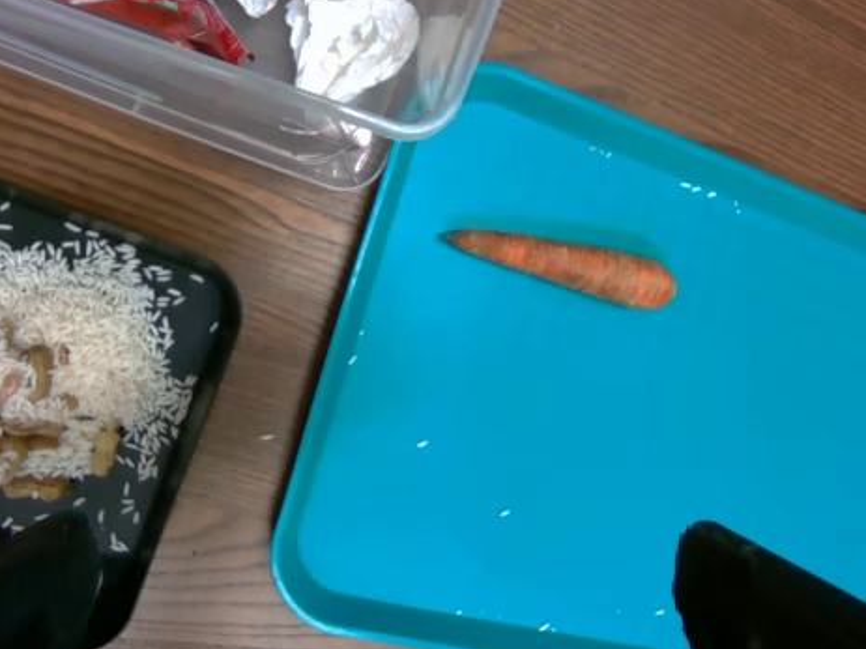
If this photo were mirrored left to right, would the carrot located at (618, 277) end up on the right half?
No.

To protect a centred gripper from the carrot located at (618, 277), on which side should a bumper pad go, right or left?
Right.

